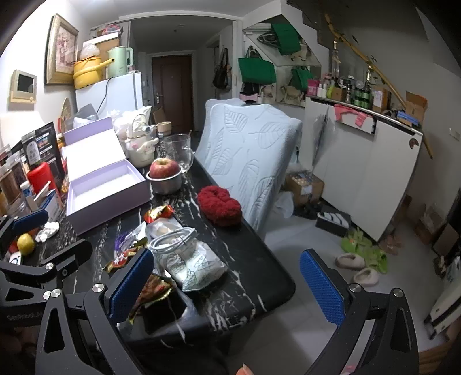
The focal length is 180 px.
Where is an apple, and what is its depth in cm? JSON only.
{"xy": [162, 168], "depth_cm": 39.6}
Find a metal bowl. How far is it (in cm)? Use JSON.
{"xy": [168, 185], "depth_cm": 41.3}
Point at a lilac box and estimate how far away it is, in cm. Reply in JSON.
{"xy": [106, 186], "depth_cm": 47.6}
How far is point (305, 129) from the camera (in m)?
1.554
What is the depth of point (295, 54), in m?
1.771
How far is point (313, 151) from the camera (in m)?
1.540
